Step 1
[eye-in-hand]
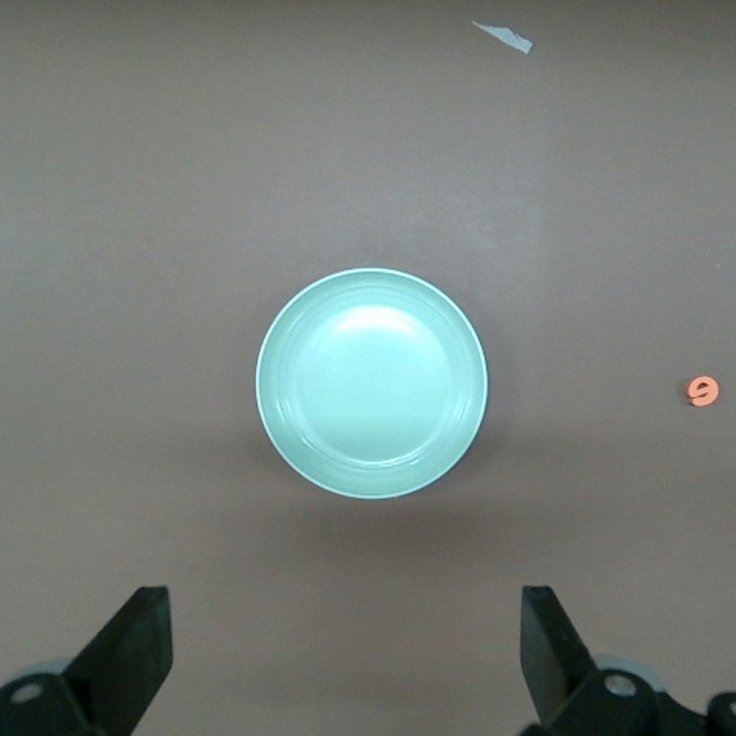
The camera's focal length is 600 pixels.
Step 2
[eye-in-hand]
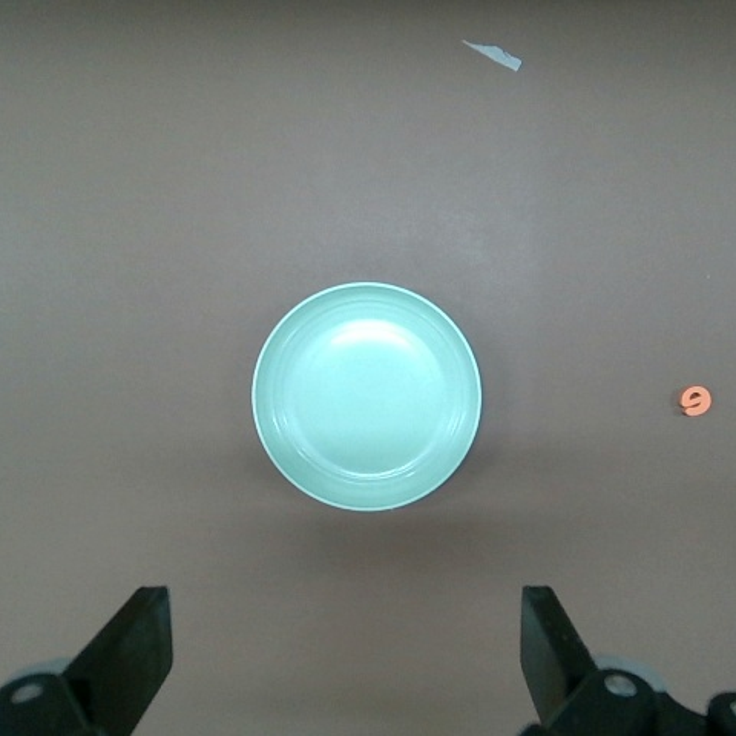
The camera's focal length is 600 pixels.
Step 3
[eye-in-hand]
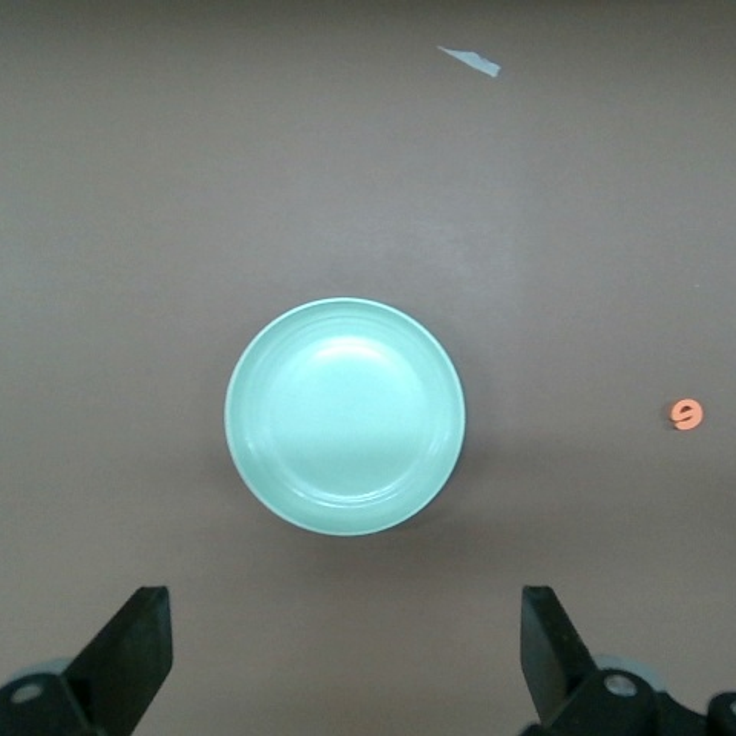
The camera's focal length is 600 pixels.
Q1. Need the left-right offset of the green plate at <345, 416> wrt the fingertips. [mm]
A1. left: 24

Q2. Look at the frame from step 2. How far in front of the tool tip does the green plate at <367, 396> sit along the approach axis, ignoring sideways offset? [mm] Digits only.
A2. 371

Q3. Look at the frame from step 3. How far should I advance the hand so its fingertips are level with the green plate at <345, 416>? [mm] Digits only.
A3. 349

